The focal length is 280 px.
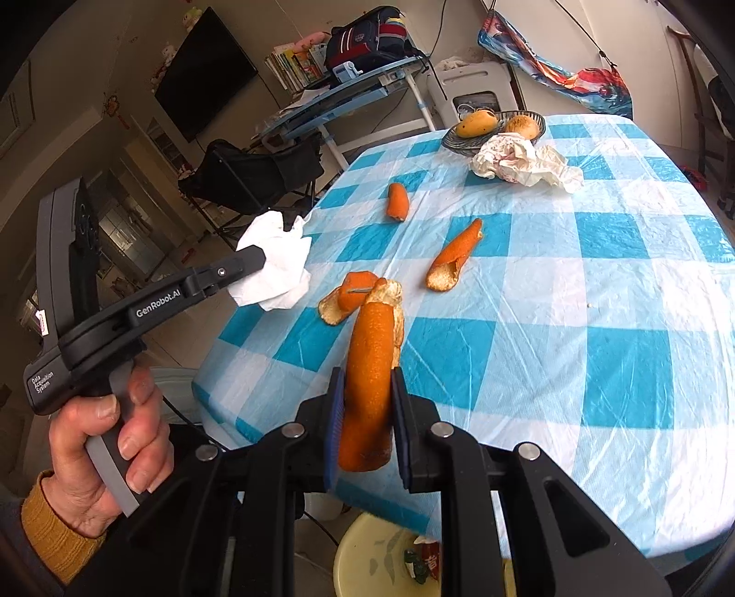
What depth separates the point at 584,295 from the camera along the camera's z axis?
0.422 ft

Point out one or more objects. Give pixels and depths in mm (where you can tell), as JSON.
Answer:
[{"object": "checked tablecloth", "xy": [597, 285], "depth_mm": 127}, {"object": "yellow bin", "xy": [381, 560]}, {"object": "crumpled white wrapper", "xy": [524, 158], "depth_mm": 202}, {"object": "glass plate", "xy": [498, 131]}, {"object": "long orange peel", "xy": [372, 362], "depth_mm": 116}]

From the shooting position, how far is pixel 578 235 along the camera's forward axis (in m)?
0.156

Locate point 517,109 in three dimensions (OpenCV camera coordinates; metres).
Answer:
(0.605, -0.804, 0.809)

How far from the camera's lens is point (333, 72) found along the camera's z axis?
2.547ft

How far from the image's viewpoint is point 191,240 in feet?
11.074

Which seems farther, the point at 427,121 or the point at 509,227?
the point at 427,121

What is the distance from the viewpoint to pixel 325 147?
138.9 centimetres

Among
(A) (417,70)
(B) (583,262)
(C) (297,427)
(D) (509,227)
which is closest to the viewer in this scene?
(C) (297,427)

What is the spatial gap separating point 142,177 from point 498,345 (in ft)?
15.160

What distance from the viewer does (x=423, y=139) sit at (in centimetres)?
39.5

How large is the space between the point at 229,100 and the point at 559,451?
235.9cm

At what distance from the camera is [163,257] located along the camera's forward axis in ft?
12.670

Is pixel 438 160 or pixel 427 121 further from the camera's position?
pixel 427 121

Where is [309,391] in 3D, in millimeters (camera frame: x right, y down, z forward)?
(-38, 56, 180)

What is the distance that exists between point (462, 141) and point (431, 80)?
88.0 centimetres

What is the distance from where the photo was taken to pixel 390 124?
129.0 centimetres

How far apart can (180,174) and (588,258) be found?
3.227 meters
